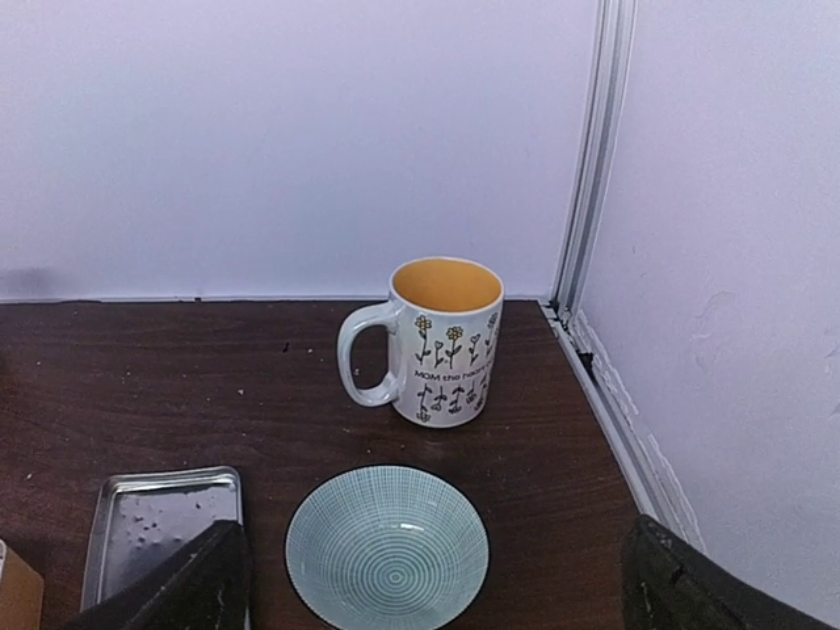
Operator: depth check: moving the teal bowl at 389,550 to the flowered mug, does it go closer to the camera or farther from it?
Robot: farther
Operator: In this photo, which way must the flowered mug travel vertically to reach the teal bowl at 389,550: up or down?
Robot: down
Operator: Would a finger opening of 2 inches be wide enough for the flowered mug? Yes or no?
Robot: No.
